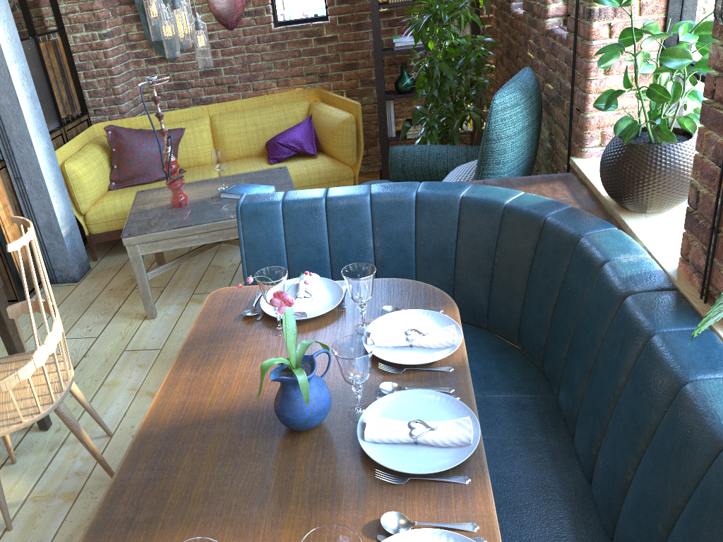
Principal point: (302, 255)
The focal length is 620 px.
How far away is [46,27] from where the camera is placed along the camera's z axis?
4.41 metres

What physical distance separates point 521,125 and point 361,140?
1763 millimetres

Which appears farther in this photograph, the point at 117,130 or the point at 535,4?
the point at 117,130

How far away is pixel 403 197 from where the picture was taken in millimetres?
2317

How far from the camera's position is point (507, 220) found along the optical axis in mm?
2099

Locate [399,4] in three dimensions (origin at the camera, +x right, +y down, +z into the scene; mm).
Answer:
(629, -1638, 4068)

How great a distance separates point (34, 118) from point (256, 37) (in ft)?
5.85

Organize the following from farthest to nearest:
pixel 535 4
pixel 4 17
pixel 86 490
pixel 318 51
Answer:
pixel 318 51 → pixel 4 17 → pixel 535 4 → pixel 86 490

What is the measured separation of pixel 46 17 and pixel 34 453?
317cm

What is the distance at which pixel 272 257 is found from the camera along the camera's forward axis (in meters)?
2.44

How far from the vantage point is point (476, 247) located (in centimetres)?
220

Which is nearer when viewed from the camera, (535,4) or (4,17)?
(535,4)

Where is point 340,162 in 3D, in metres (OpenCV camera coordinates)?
(0.26, -0.63, 4.23)

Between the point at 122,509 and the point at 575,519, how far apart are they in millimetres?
1054

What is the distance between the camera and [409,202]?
91.1 inches

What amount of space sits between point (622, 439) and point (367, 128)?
12.1 ft

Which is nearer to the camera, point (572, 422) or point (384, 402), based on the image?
point (384, 402)

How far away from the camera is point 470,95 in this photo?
146 inches

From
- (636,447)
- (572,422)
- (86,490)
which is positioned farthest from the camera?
(86,490)

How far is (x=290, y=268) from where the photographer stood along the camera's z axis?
244 centimetres

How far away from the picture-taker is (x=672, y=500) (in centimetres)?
117

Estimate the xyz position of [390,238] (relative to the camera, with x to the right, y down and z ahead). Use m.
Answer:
(0.33, -0.06, 2.35)

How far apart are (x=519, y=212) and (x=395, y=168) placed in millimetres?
1343
